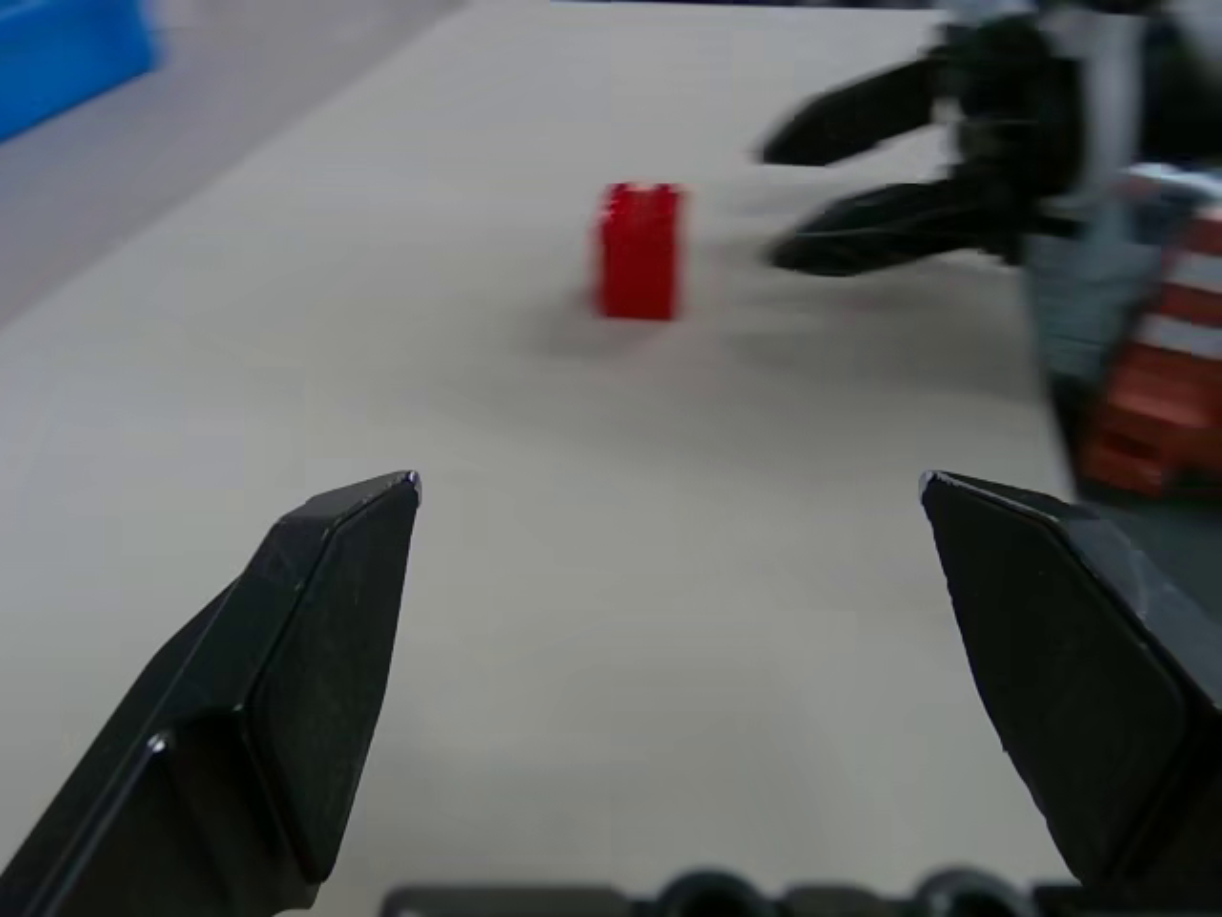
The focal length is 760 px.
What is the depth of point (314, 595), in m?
0.069
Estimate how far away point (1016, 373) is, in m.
0.245
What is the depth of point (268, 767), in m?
0.061
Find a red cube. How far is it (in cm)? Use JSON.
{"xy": [642, 247], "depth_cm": 25.9}
